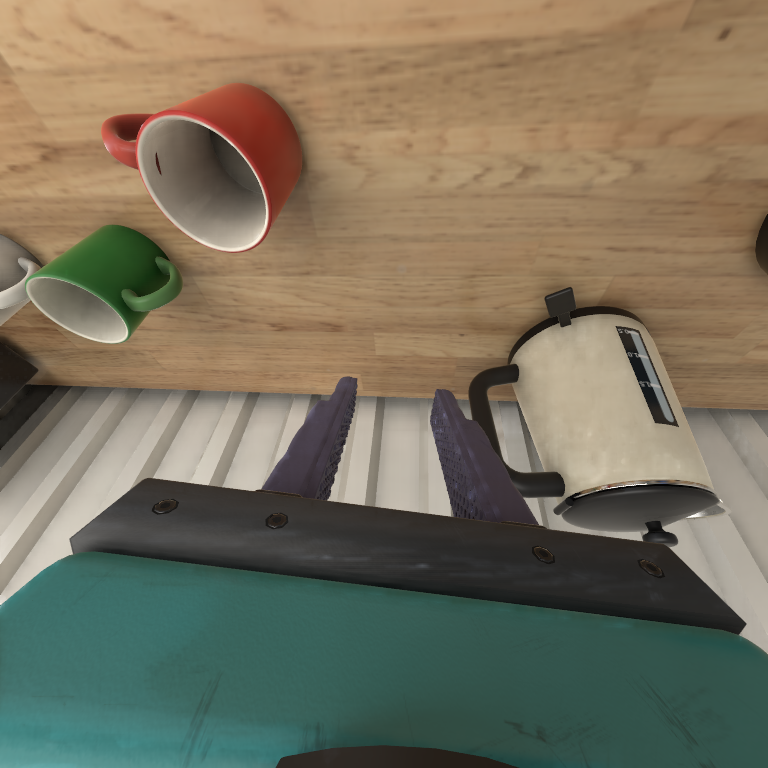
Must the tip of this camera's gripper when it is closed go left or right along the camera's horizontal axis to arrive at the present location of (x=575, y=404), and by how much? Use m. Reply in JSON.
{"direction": "right", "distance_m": 0.178}

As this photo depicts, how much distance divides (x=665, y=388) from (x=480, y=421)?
16.9 centimetres

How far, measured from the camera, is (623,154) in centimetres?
24.2

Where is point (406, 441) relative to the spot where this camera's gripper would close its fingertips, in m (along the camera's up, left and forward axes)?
(-0.080, -0.029, 0.290)

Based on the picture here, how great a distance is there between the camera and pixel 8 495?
476 mm

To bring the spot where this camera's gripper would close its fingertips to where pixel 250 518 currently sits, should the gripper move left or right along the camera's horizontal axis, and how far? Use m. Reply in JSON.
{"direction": "left", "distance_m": 0.036}

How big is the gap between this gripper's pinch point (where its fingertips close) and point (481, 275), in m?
0.201

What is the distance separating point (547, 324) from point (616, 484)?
183 millimetres

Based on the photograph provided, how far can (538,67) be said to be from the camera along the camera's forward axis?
0.209m

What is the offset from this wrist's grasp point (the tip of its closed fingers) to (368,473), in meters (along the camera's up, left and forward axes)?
(-0.119, 0.029, 0.246)

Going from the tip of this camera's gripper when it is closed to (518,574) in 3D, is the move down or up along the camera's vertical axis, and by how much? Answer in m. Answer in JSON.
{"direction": "down", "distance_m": 0.028}

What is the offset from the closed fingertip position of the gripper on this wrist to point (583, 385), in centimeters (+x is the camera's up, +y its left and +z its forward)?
(0.9, -18.7, 9.8)

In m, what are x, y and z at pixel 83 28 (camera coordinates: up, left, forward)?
(0.240, 0.203, 0.212)

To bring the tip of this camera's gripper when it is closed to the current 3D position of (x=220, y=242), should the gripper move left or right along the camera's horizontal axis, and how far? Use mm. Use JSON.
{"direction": "left", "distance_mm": 126}

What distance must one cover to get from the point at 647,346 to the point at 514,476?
7.58 inches

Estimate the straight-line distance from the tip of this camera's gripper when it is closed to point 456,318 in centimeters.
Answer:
21.0

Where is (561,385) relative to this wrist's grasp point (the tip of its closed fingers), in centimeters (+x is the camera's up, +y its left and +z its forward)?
(0.9, -17.4, 11.3)

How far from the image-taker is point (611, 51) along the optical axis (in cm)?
20.1

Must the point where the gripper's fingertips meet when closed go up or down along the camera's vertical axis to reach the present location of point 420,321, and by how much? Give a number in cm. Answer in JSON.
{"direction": "up", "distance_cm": 8.8}

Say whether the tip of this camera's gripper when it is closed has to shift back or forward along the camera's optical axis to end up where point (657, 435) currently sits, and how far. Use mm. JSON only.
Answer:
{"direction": "forward", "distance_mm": 56}
